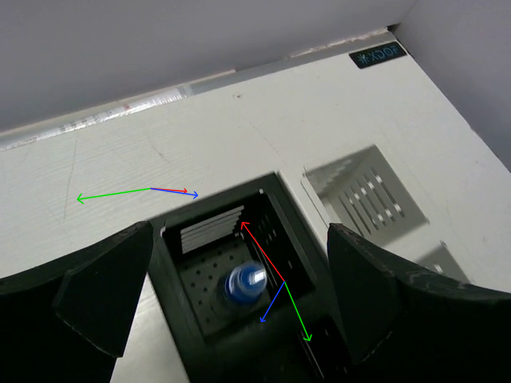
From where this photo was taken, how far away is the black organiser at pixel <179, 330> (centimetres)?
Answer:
about 18.0 cm
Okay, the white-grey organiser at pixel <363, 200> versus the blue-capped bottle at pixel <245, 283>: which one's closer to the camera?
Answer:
the blue-capped bottle
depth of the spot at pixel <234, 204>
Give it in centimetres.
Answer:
about 22.2 cm
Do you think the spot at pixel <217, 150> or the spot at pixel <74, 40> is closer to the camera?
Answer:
the spot at pixel <74, 40>
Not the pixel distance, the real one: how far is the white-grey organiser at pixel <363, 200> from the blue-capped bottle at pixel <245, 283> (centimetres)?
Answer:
about 17.2 cm
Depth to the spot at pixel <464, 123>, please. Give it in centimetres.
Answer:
about 48.4 cm
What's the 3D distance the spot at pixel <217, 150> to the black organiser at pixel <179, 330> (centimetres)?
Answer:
about 24.0 cm
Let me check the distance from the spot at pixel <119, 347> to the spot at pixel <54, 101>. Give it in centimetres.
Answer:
about 34.2 cm
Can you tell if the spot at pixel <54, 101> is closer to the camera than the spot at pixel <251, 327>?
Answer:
no
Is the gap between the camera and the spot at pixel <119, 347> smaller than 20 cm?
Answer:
yes
